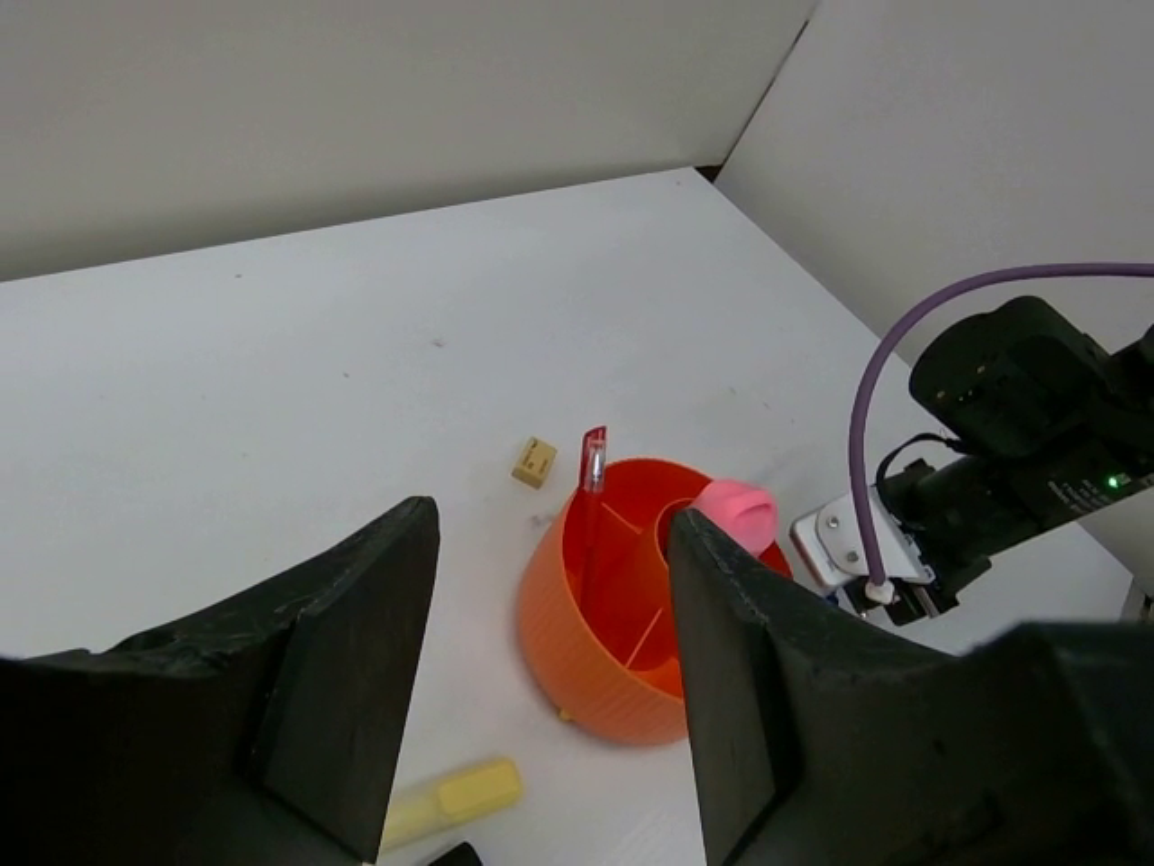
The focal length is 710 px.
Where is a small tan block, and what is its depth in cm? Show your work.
Location: (538, 455)
Edge pixels: (524, 483), (545, 442)
Apparent size = sqrt((545 - 524)^2 + (483 - 442)^2) = 46 px
True size ≈ 3.4 cm
Distance from the camera = focal length * true size / apparent size = 710 * 3.4 / 46 = 52.5 cm
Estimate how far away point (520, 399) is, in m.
0.551
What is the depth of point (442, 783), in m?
0.353
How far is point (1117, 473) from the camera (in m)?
0.341
